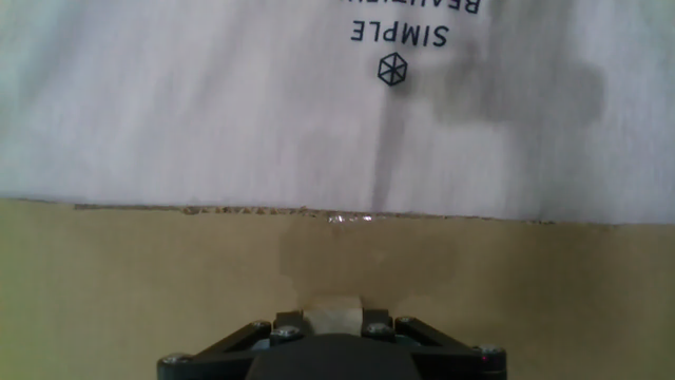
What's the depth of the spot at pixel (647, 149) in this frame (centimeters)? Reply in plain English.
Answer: Around 26.0 cm.
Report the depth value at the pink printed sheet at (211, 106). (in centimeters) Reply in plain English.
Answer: Maybe 27.4 cm.
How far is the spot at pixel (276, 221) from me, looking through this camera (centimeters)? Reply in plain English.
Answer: I'd say 27.0 cm.
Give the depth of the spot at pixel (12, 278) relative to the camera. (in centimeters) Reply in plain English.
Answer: It's about 27.8 cm away.
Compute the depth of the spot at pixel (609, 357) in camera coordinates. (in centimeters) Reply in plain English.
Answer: Roughly 25.8 cm from the viewpoint.
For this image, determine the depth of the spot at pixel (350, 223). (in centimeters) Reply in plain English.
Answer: Close to 26.8 cm.
